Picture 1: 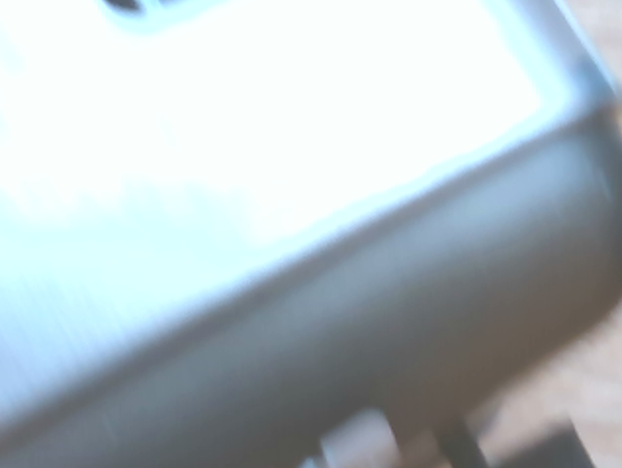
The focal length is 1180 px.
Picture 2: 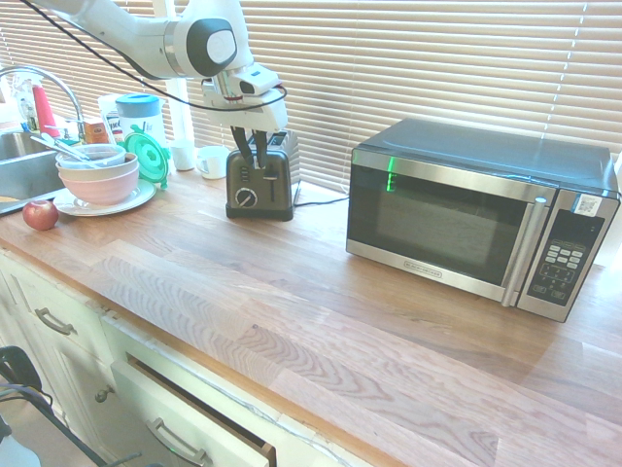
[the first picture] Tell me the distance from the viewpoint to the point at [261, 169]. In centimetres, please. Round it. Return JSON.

{"estimate_cm": 15}

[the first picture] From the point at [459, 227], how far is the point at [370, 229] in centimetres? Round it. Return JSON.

{"estimate_cm": 1}

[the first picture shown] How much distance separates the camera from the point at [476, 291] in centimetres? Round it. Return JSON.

{"estimate_cm": 15}

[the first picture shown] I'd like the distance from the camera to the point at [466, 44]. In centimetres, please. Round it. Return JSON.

{"estimate_cm": 16}

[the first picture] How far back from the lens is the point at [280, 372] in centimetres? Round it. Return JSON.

{"estimate_cm": 15}

